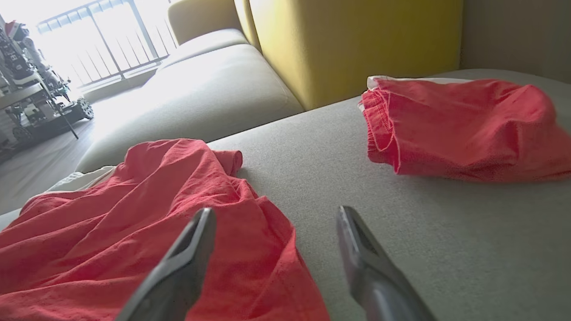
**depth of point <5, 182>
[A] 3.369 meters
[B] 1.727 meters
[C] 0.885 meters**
B

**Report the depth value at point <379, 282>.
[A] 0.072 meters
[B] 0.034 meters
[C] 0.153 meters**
A

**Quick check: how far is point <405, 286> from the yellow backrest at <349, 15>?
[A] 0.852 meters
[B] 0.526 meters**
B

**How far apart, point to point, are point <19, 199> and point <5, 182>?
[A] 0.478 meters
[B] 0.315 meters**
A

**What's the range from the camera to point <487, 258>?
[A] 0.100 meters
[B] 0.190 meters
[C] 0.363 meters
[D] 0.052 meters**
B

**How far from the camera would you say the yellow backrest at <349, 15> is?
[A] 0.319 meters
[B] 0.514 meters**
B

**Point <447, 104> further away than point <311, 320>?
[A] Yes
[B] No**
A

